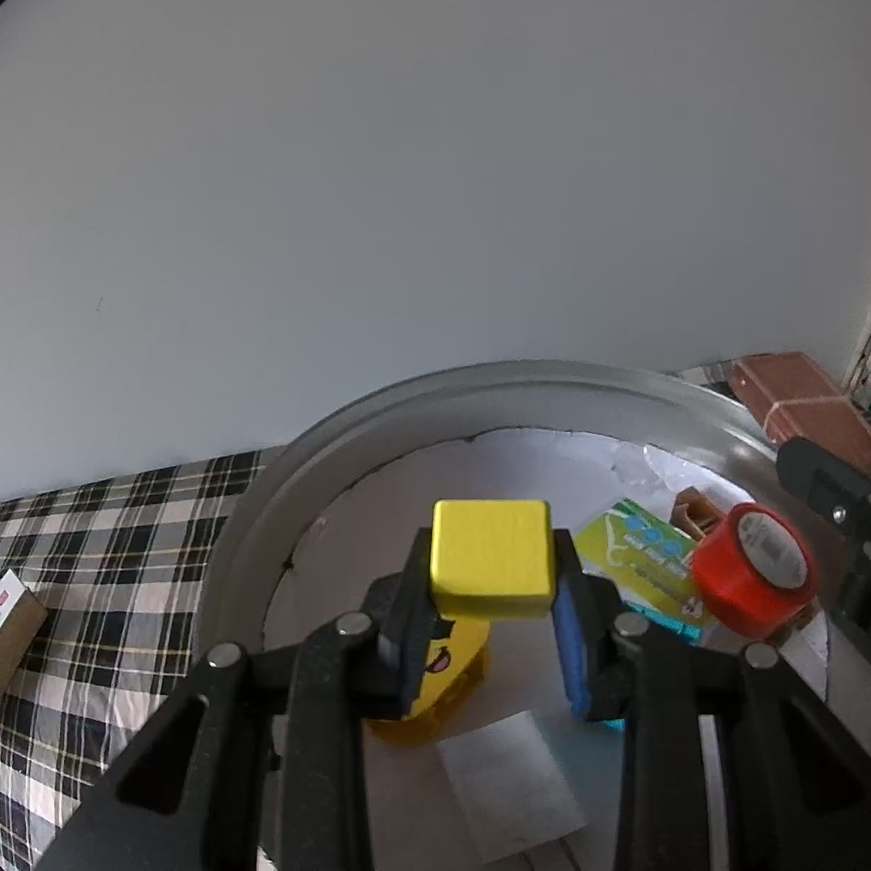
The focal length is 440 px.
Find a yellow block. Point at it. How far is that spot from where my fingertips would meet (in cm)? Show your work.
Where the fingertips would meet: at (491, 545), depth ≈ 13.1 cm
Yellow block: at (490, 554), depth ≈ 9.7 cm
Ahead = object depth - fingertip depth = 9.7 - 13.1 = -3.4 cm
Right of the fingertips ≈ 0.0 cm
Down from the fingertips ≈ -0.7 cm
Total distance = √(ahead² + right² + down²) = √((-3.4)² + 0.0² + (-0.7)²) = 3.5 cm
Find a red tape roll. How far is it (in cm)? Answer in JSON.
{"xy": [751, 570], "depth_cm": 13.2}
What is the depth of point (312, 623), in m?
0.17
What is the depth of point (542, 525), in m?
0.10
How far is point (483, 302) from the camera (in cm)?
28.2
